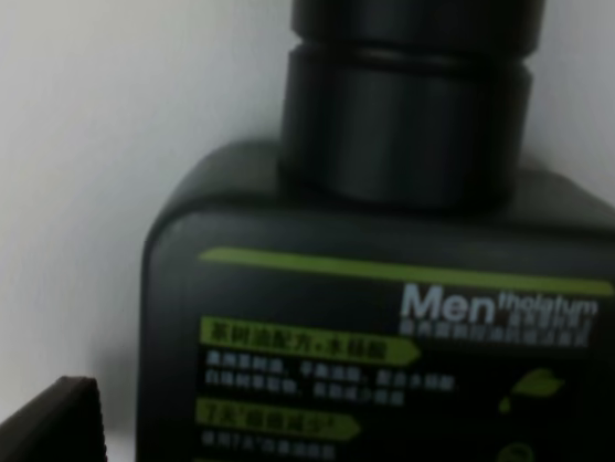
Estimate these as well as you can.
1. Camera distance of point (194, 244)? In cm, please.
approx. 7.6 cm
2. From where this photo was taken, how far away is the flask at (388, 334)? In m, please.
approx. 0.078 m
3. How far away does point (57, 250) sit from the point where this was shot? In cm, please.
approx. 10.4 cm
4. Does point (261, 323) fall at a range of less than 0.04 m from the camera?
no
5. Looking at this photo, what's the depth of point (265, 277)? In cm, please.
approx. 7.7 cm
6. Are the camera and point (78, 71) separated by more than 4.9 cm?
yes
